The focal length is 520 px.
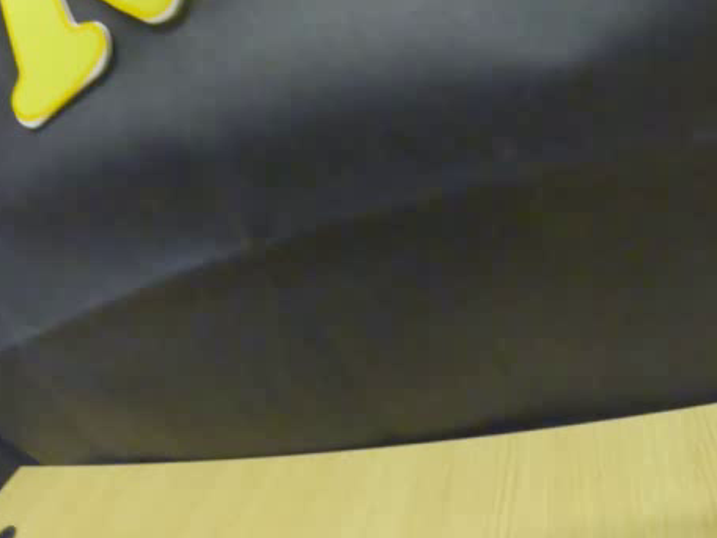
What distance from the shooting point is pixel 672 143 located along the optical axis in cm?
20.9

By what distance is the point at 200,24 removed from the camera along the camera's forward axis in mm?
255

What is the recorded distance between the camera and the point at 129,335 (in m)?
0.368

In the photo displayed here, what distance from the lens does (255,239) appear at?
30.2 centimetres

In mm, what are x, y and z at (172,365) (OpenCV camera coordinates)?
(-147, 80, 371)

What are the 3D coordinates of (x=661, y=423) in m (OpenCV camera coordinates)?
(0.194, 0.102, 0.266)

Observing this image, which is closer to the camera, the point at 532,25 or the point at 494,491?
the point at 532,25

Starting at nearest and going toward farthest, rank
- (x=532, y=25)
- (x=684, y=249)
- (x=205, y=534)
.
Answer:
1. (x=532, y=25)
2. (x=684, y=249)
3. (x=205, y=534)

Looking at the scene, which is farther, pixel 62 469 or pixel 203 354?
pixel 62 469

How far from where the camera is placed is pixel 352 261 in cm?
29.1

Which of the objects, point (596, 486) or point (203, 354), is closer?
point (596, 486)

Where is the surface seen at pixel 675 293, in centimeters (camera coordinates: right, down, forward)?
(17.4, 0.6, 24.1)

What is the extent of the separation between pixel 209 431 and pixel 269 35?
34.6 centimetres

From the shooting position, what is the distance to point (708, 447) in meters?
0.230

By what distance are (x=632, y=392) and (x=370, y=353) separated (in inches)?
6.80

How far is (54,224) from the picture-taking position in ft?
1.126

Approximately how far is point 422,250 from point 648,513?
0.677ft

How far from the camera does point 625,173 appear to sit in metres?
0.224

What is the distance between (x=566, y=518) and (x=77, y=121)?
42.4 cm

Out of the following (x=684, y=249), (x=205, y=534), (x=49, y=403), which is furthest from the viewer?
(x=49, y=403)

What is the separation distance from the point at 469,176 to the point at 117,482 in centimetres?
46.0

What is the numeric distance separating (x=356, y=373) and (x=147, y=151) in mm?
217

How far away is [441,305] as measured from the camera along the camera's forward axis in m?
0.287
